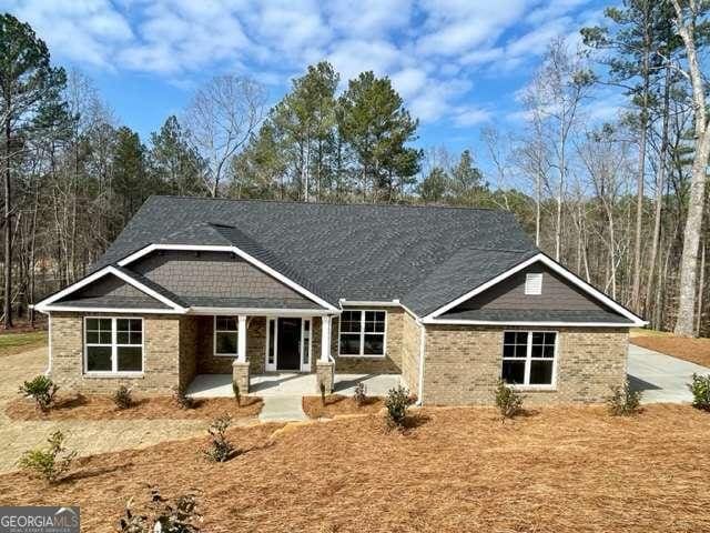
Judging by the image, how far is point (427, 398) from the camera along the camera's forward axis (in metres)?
11.9

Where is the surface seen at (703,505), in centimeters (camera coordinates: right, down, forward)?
(465, 319, 577)

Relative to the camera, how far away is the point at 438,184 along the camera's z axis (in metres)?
42.3

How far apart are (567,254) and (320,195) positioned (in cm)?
2591

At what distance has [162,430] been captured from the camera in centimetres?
1052

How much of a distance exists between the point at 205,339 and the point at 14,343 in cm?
1181

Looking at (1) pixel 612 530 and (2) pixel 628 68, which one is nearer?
(1) pixel 612 530

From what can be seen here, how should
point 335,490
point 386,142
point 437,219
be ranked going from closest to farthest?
point 335,490
point 437,219
point 386,142

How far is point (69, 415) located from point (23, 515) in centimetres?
609

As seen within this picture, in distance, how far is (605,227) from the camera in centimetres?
3850

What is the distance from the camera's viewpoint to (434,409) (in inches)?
458

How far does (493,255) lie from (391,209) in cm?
708

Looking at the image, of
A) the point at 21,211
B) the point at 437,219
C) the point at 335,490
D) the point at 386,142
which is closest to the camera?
the point at 335,490

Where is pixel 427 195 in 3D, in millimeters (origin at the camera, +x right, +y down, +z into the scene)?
(7047, -6832, 42000)

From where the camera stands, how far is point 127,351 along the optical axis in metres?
12.4

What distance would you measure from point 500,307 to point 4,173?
28508 mm

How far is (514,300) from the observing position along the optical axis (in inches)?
484

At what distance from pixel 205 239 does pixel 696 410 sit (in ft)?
48.7

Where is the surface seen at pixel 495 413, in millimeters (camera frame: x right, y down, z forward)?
(3688, 3863, 11383)

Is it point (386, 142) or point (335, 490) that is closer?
point (335, 490)

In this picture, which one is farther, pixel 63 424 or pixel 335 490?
pixel 63 424

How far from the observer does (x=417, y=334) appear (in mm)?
12914

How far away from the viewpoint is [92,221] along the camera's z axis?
3306 cm
